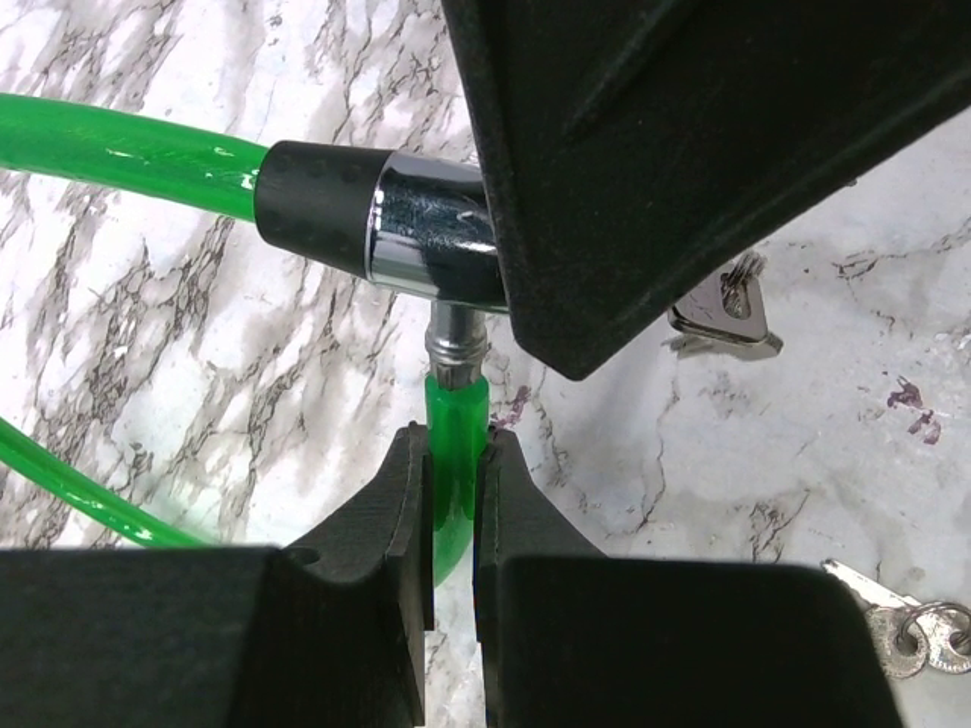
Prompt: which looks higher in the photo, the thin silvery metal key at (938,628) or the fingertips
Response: the fingertips

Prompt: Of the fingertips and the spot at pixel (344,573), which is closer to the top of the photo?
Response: the fingertips

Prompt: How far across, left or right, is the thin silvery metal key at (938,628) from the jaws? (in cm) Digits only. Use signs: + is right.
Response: 14

